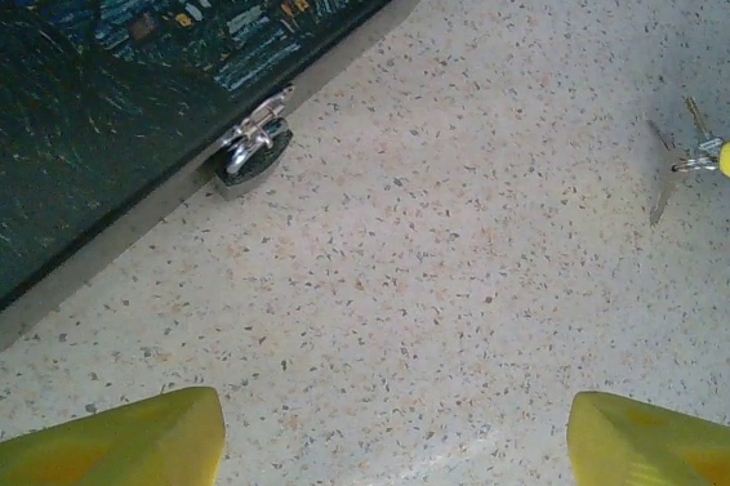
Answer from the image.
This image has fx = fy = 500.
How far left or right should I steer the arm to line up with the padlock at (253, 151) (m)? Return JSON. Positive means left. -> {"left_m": 0.046}
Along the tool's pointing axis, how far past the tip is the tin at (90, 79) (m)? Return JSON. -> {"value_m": 0.054}
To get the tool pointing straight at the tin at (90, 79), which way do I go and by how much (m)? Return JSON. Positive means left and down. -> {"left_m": 0.073, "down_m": -0.051}
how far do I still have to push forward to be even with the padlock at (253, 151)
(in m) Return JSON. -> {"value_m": 0.088}
